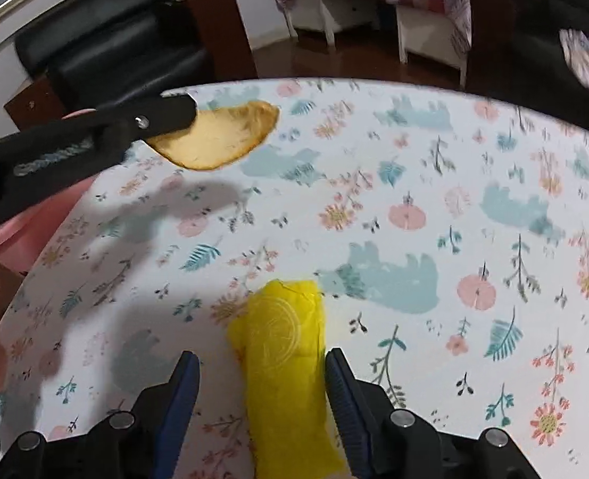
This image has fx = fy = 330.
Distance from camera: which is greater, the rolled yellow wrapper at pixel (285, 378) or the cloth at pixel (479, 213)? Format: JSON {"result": "cloth"}
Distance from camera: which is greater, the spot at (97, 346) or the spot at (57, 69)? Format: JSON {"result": "spot at (57, 69)"}
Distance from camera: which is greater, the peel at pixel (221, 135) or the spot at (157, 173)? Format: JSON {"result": "spot at (157, 173)"}
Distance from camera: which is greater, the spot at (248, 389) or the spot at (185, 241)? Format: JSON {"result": "spot at (185, 241)"}
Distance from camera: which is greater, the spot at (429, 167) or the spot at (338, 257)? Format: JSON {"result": "spot at (429, 167)"}
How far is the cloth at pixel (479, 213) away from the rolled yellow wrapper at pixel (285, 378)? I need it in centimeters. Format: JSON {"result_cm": 15.6}
